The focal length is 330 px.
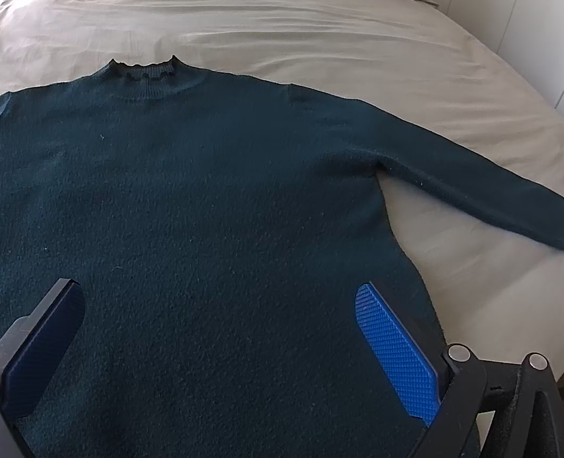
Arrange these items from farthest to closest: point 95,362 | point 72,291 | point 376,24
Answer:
point 376,24, point 95,362, point 72,291

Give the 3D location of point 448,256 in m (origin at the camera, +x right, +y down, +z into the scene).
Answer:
(0.173, 0.032, 0.313)

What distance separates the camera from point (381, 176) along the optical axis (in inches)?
14.09

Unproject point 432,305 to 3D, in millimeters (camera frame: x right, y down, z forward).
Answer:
(137, 70, 272)

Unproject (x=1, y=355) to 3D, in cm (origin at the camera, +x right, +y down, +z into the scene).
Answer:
(-6.9, 3.6, 5.8)

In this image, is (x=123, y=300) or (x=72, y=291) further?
(x=123, y=300)

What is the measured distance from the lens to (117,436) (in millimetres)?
163

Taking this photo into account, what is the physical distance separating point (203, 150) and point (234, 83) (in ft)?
0.50

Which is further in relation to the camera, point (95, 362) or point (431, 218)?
point (431, 218)

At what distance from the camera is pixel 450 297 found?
0.934ft

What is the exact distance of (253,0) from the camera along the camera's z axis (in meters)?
0.72

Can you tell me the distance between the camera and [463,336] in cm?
26.3

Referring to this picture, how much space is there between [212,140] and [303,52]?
0.33m

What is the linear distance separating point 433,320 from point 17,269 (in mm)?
350

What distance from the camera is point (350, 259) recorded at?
11.11 inches

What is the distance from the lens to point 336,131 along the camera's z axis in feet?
1.25

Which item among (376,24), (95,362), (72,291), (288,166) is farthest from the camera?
(376,24)

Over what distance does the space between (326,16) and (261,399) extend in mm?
830

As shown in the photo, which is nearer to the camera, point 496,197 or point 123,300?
point 123,300

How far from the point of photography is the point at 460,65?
0.68 meters

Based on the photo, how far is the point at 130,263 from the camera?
0.787 ft

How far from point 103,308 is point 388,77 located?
57.2 centimetres

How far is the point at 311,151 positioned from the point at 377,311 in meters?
0.27
